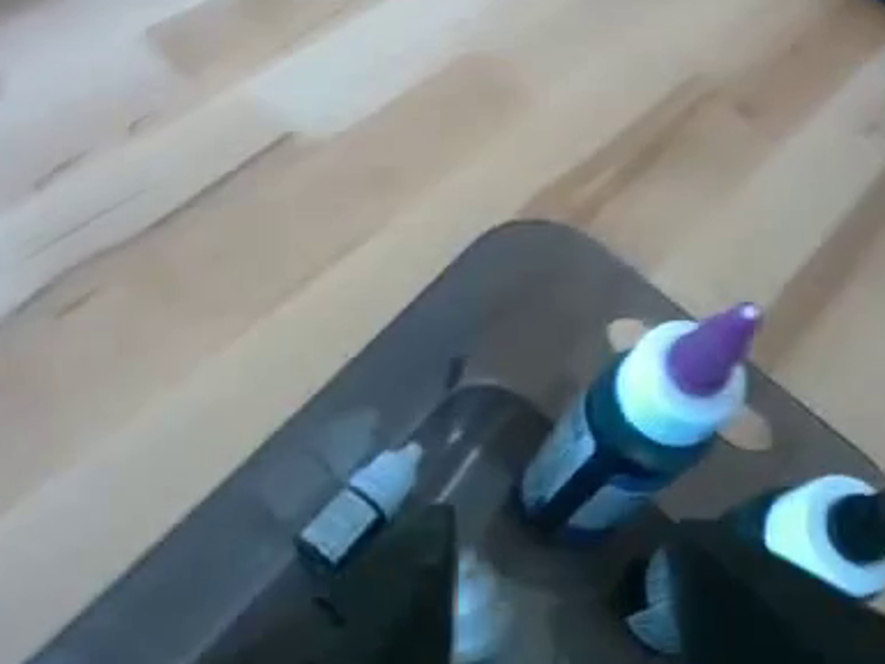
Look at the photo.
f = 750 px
1. Which side of the small bottle at 630,436 is the inner side, facing the white cap at 386,480, in the image, right or left?
left
2. Which would survive longer if the image were gradually cropped from the left: the white cap at 386,480 or the small bottle at 630,436?
the small bottle
